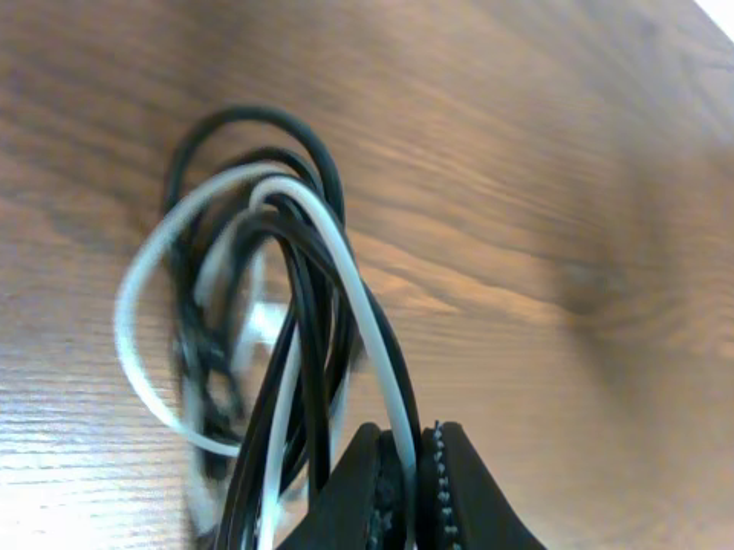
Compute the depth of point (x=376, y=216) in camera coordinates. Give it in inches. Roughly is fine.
Maybe 11 inches.
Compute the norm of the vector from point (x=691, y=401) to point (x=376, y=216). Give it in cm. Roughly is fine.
Roughly 40 centimetres in a straight line.
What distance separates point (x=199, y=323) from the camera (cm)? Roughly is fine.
Roughly 22 centimetres from the viewpoint.
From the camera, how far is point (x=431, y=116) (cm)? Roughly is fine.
Roughly 29 centimetres from the viewpoint.
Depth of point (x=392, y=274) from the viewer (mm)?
I'd estimate 275 millimetres.
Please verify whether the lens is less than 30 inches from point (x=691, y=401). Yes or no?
Yes
